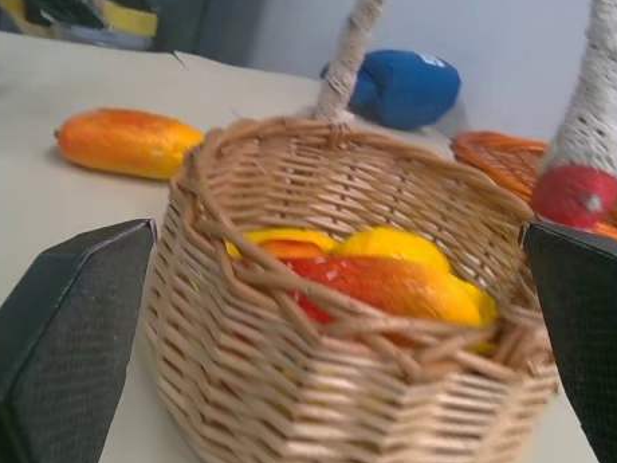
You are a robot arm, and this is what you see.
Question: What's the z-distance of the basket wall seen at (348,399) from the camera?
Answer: That's 6.8 inches.

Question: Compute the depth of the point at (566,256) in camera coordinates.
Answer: 3.4 inches from the camera.

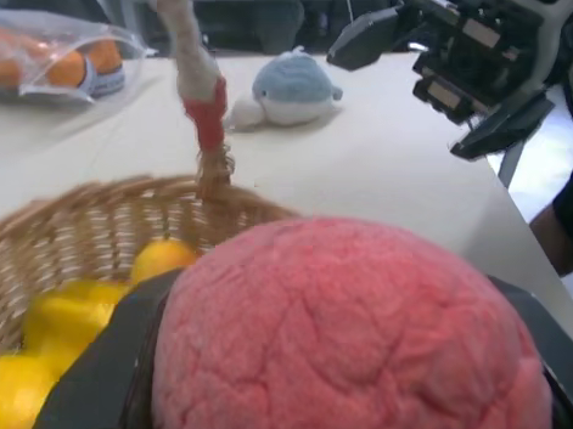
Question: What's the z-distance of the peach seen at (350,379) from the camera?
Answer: That's 2.2 inches.

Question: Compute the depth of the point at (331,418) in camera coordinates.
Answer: 2.1 inches from the camera.

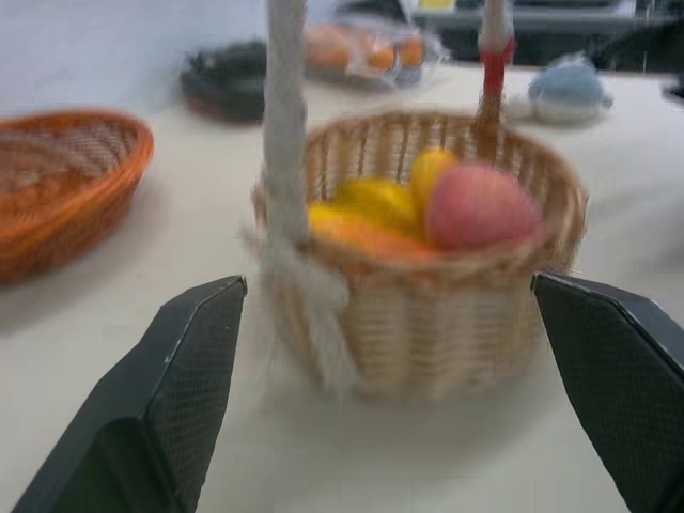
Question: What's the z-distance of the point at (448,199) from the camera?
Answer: That's 8.9 inches.

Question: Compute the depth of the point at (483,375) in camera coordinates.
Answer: 8.7 inches from the camera.

